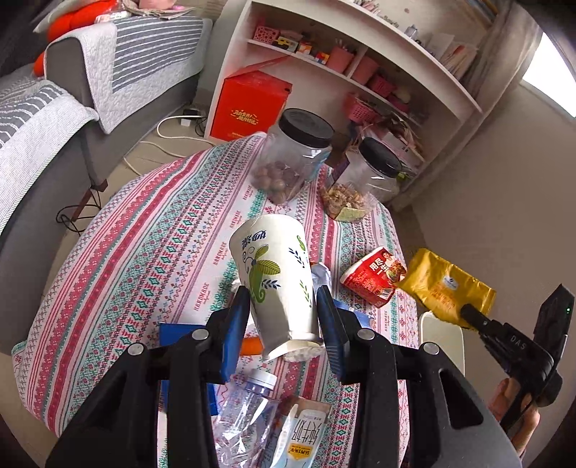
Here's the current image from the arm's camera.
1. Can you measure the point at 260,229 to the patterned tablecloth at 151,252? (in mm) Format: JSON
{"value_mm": 230}
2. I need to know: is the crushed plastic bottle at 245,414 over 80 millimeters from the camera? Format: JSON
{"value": true}
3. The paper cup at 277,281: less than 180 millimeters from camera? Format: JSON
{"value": true}
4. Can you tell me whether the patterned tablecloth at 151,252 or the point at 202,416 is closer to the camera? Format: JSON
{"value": "point at 202,416"}
